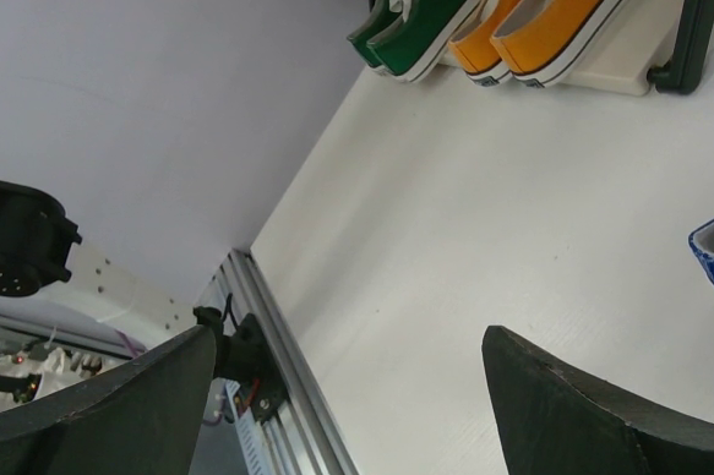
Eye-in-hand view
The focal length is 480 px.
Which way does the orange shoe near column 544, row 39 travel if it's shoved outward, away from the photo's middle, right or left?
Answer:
right
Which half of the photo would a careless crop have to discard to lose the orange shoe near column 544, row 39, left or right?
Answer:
right
